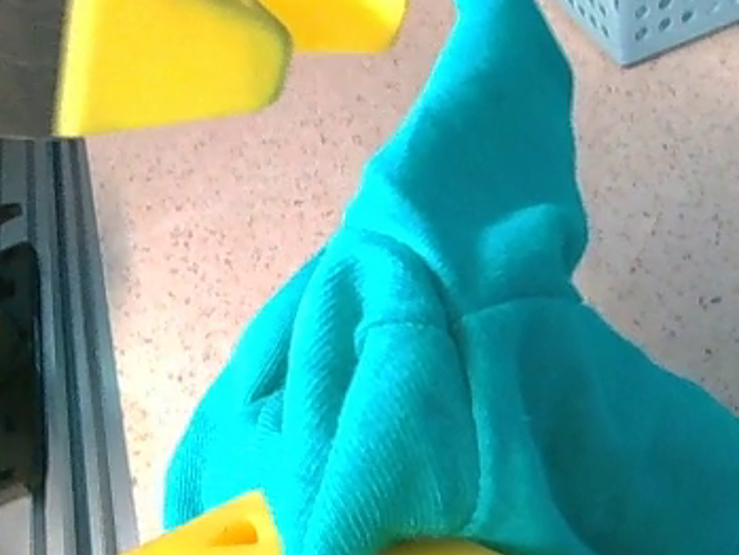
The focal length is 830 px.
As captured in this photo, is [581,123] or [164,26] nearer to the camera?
[164,26]

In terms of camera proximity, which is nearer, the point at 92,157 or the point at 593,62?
the point at 593,62

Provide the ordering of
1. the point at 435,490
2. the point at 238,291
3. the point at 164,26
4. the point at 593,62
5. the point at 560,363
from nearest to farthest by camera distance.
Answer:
the point at 435,490, the point at 560,363, the point at 164,26, the point at 238,291, the point at 593,62

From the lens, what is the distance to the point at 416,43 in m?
0.603

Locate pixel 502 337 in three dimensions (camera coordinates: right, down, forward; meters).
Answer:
(0.013, 0.006, 0.086)

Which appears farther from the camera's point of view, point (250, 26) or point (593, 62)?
point (593, 62)

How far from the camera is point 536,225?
100 millimetres

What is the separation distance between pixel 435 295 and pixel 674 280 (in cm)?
35.7

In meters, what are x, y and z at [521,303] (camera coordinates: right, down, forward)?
(0.016, 0.003, 0.092)

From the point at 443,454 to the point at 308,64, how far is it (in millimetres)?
576

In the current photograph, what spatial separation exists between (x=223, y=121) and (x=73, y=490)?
0.957 ft

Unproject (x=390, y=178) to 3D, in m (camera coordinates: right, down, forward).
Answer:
(0.002, -0.011, 0.095)

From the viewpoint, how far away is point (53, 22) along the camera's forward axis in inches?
4.93

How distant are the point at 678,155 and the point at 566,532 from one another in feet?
1.377

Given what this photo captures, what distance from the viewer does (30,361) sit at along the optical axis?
48.4 cm

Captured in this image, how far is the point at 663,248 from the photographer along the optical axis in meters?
0.429

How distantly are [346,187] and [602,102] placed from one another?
0.537 ft

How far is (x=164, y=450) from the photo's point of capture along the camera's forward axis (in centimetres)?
42.5

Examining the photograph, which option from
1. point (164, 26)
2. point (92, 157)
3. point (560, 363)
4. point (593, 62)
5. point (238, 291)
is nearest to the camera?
point (560, 363)

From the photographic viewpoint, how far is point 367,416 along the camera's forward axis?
7.5 centimetres

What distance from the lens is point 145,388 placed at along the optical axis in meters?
0.455

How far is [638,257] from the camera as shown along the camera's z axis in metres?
0.429
